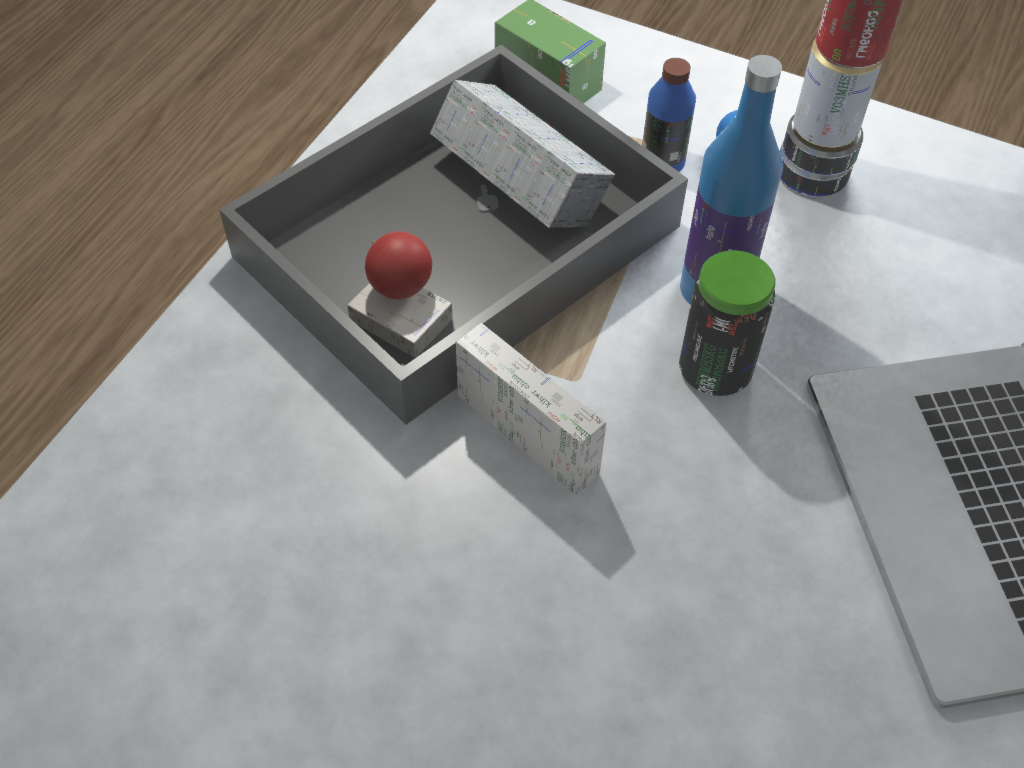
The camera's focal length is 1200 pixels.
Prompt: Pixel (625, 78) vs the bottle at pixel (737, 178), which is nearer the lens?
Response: Looks like the bottle at pixel (737, 178).

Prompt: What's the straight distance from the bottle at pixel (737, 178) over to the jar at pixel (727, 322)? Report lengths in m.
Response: Estimated: 0.14 m.

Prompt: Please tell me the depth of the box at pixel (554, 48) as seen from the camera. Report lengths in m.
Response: Roughly 1.42 m from the viewpoint.

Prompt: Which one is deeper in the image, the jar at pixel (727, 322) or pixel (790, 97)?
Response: That would be pixel (790, 97).

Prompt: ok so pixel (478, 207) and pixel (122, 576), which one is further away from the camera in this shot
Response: Pixel (478, 207) is the more distant one.

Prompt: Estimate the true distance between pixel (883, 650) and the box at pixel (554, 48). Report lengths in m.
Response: approx 0.78 m

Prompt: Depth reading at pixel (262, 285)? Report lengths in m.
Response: Depth: 1.30 m.

